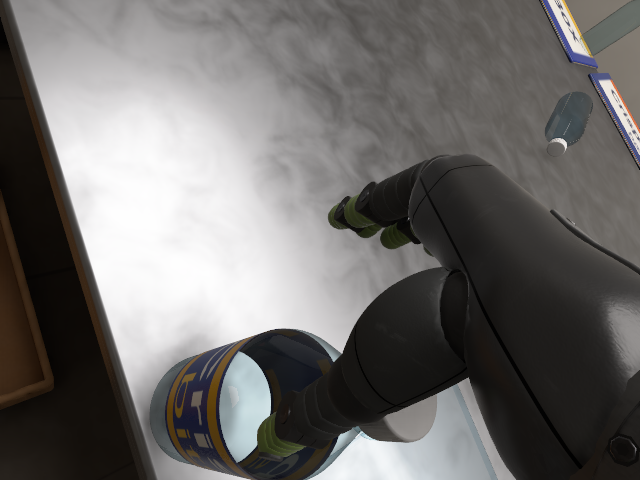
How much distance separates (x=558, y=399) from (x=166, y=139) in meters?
0.36

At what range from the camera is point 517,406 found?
7.1cm

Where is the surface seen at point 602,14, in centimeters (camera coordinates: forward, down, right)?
(190.6, -107.2, 134.2)

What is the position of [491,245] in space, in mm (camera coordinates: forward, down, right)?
(92, 1, 39)

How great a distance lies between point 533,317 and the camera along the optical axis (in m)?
0.07

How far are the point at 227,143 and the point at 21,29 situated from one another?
182mm

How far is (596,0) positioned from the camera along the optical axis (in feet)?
6.27

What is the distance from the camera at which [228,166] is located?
385 mm

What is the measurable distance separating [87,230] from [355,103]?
1.153ft

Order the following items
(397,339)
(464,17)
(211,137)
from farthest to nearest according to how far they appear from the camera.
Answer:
1. (464,17)
2. (211,137)
3. (397,339)

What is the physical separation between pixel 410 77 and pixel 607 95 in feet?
2.58

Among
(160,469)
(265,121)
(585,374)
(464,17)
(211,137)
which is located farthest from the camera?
(464,17)

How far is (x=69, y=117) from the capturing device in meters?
0.32

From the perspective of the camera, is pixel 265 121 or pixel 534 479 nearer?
pixel 534 479

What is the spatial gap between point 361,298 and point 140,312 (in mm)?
213

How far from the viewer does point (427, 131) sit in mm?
583

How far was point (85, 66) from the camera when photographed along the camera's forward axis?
0.34 metres

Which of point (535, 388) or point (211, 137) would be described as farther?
point (211, 137)

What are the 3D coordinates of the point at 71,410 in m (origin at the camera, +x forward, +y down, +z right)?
(0.838, 0.356, -0.519)

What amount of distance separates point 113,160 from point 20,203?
77.5cm

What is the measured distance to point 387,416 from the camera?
0.14 meters

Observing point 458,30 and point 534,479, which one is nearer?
point 534,479

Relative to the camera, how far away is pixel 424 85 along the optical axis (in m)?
0.62
